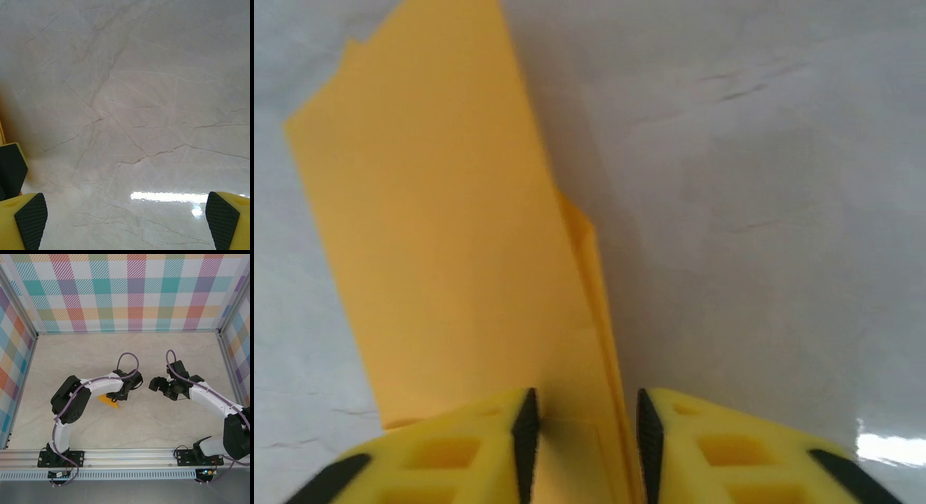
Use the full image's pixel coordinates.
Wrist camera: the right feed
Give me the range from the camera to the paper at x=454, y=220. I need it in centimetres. 11.0
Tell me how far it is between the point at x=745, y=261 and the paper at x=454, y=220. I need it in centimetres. 7.3
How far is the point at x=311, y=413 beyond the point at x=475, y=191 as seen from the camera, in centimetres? 4.1
